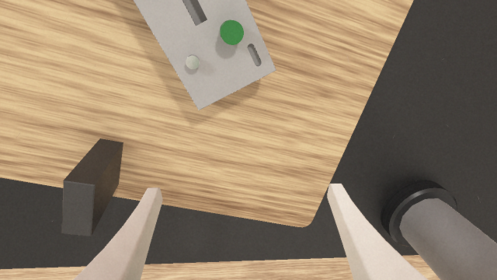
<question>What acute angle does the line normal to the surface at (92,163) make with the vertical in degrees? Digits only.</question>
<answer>90</answer>
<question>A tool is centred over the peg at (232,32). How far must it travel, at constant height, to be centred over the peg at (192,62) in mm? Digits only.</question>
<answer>36</answer>
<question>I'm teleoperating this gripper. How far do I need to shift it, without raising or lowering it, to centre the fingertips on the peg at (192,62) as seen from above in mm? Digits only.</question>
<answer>40</answer>
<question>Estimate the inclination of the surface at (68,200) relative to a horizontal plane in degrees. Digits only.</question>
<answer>0</answer>
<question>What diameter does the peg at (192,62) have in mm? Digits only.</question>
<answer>10</answer>
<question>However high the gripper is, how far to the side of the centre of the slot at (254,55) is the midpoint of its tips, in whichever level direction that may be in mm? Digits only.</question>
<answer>43</answer>
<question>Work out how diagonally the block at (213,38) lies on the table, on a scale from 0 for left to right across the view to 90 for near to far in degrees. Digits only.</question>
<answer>64</answer>
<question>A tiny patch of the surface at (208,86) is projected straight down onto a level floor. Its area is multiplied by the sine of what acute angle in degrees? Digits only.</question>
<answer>90</answer>
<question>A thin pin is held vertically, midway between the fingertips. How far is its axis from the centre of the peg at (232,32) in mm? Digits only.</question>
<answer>53</answer>
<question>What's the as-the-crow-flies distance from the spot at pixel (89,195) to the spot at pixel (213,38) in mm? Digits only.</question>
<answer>151</answer>
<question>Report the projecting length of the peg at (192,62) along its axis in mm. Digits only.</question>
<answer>8</answer>
